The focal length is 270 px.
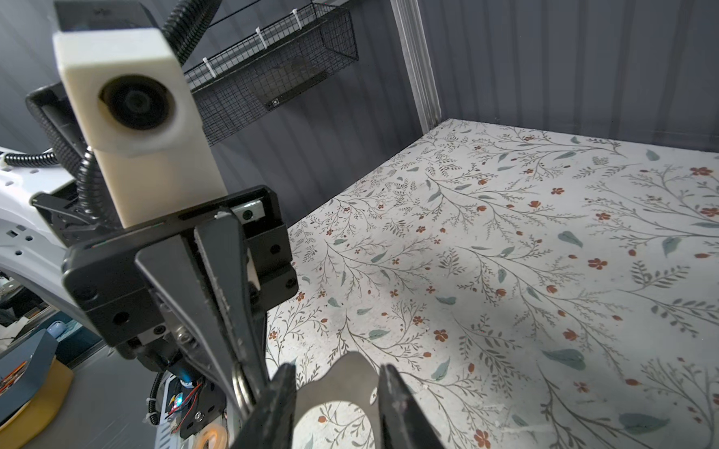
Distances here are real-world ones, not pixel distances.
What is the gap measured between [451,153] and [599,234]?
338 mm

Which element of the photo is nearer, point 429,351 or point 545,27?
point 429,351

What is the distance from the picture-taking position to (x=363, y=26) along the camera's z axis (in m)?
0.688

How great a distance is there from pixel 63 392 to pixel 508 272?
2.881 feet

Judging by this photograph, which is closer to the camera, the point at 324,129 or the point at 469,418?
the point at 469,418

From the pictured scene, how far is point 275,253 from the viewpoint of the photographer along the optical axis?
6.53 inches

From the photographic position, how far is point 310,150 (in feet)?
2.391

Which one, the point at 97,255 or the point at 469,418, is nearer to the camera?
the point at 97,255

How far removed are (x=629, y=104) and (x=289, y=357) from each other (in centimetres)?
65.6

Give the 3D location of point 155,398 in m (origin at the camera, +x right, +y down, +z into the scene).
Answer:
(-0.351, 0.280, 0.440)

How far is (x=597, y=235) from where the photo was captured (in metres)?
0.377

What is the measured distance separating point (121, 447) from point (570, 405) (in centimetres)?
60.1

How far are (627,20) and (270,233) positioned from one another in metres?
0.577

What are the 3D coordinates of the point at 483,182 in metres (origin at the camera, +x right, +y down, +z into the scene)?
(0.231, -0.075, 0.539)

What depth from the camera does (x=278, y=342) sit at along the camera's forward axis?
1.442 ft

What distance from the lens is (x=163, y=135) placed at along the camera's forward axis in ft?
0.308

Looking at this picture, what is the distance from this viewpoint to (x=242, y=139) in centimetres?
63.9

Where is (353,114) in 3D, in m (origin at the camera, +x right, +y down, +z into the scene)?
(-0.021, -0.284, 0.753)

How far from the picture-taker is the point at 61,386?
0.528 meters

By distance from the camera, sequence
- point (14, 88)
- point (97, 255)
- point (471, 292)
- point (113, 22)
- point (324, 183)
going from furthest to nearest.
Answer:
point (324, 183)
point (14, 88)
point (471, 292)
point (97, 255)
point (113, 22)

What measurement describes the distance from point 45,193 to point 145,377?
0.434 meters

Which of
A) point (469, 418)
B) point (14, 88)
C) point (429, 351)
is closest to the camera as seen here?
point (469, 418)

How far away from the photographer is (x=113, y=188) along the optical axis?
0.108 metres
